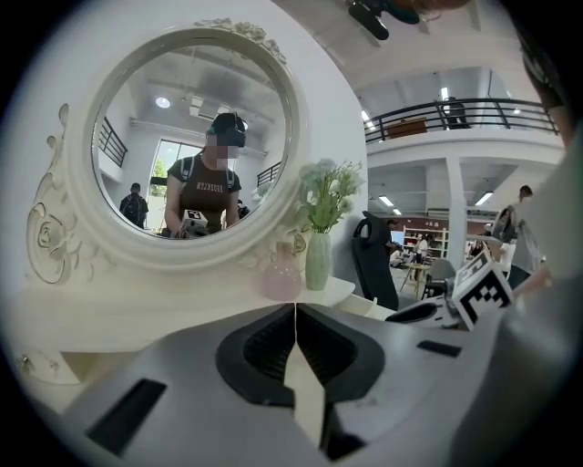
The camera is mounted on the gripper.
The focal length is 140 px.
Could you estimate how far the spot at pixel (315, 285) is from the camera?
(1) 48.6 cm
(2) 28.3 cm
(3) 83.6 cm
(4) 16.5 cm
2

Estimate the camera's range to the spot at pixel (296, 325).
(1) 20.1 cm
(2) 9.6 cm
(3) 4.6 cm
2

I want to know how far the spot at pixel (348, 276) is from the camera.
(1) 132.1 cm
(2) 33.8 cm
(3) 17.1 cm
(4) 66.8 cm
4

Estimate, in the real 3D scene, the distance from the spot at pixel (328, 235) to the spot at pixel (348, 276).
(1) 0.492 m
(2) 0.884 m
1

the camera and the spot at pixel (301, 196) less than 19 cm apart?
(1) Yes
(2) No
2

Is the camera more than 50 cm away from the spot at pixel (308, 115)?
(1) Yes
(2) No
2

